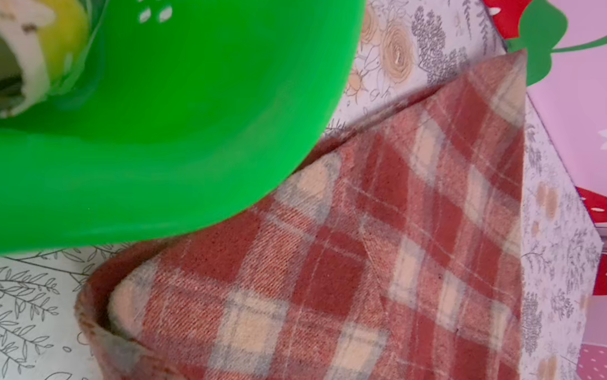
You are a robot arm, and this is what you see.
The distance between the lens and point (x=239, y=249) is 0.187m.
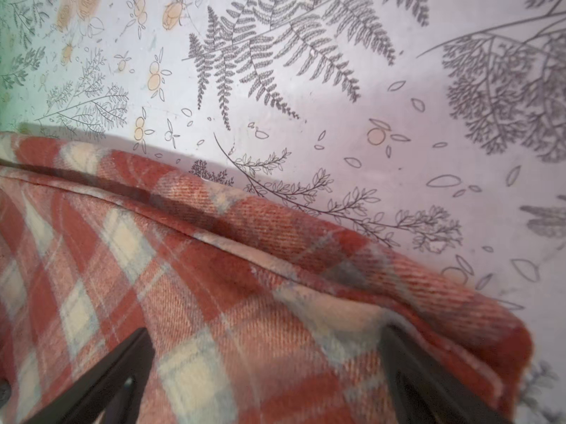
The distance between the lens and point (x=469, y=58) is 0.098m.
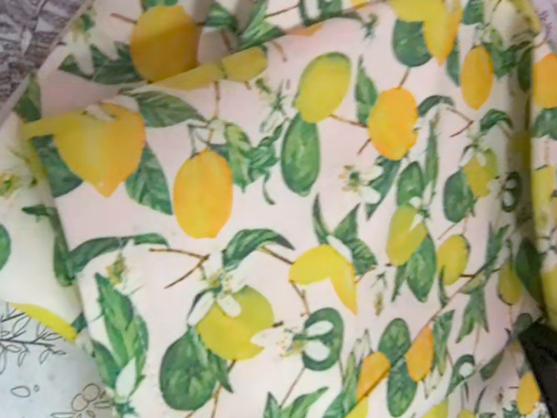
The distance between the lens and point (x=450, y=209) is 0.238m.
